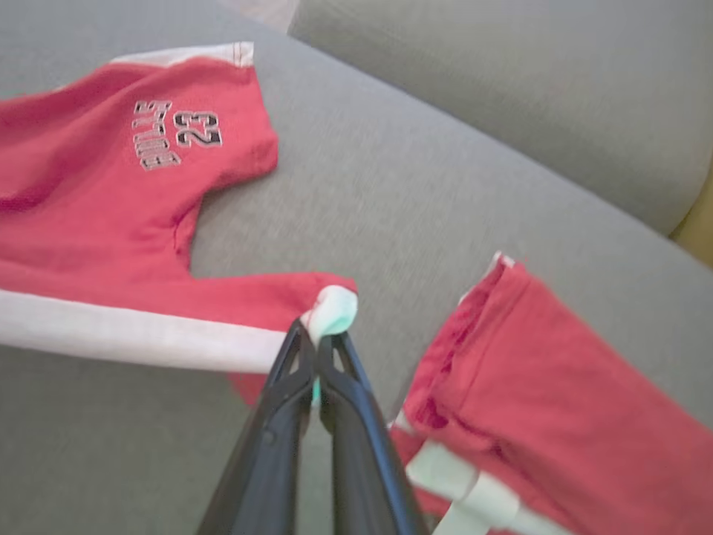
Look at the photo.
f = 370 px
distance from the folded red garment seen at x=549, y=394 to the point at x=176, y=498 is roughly 220 millimeters
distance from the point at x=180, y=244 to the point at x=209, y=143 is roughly 85 millimeters
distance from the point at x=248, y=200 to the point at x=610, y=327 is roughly 294 millimeters
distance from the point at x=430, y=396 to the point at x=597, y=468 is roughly 98 millimeters
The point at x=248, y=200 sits 271 millimeters from the camera.
